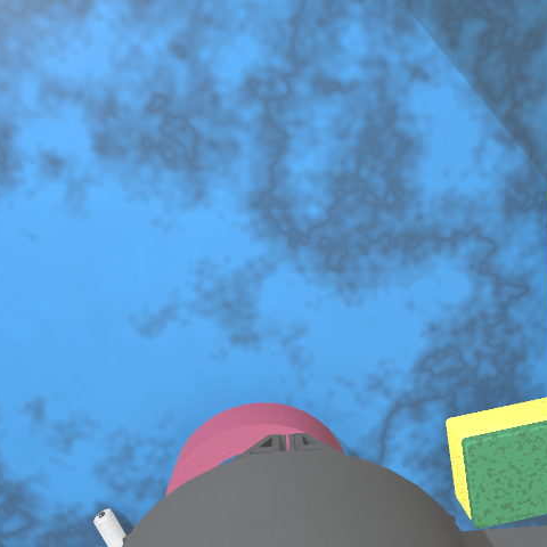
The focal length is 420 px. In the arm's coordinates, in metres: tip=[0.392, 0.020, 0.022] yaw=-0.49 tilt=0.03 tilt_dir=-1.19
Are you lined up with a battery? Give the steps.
Battery: pixel (109, 528)
Going straight down, the gripper lands at: (278, 331)
Error right in the image ~ -0.103 m
Error up in the image ~ -0.109 m
Image right, in the arm's axes = (cos(yaw), sin(yaw)) = (cos(-0.49), sin(-0.49)) = (0.882, -0.471)
Image up, in the arm's axes = (-sin(yaw), cos(yaw)) = (0.471, 0.882)
Move = error right * image right + error up * image up = -0.103 * (0.882, -0.471) + (-0.109) * (0.471, 0.882) = (-0.142, -0.048) m
New position = tip + move = (0.392, 0.020) + (-0.142, -0.048) = (0.250, -0.028) m
Distance to move = sqrt((-0.142)**2 + (-0.048)**2) = 0.150 m
Lined up (within 0.02 m)? 0.150 >= 0.02, so no
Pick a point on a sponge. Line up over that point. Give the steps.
Sponge: pixel (533, 458)
Going straight down, the gripper lands at: (278, 331)
Error right in the image ~ 0.137 m
Error up in the image ~ -0.072 m
Image right, in the arm's axes = (cos(yaw), sin(yaw)) = (cos(-0.49), sin(-0.49)) = (0.882, -0.471)
Image up, in the arm's axes = (-sin(yaw), cos(yaw)) = (0.471, 0.882)
Move = error right * image right + error up * image up = 0.137 * (0.882, -0.471) + (-0.072) * (0.471, 0.882) = (0.087, -0.128) m
New position = tip + move = (0.392, 0.020) + (0.087, -0.128) = (0.479, -0.108) m
Distance to move = sqrt(0.087**2 + (-0.128)**2) = 0.155 m
Lined up to begin with (within 0.02 m)? 0.155 >= 0.02, so no
